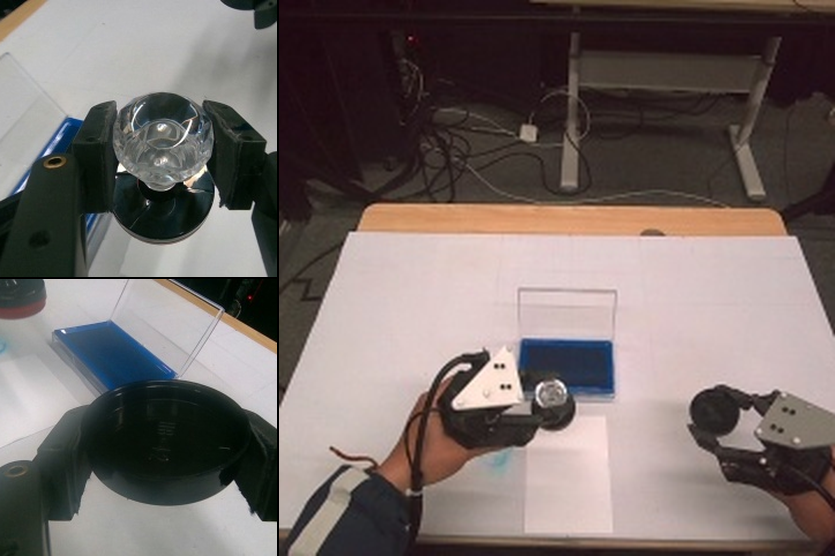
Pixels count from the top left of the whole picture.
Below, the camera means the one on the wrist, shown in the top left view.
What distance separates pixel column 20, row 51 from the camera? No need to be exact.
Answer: Approx. 16 in.
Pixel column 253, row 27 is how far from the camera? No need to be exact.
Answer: Approx. 14 in.
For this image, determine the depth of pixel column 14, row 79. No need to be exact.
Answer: Approx. 9 in.
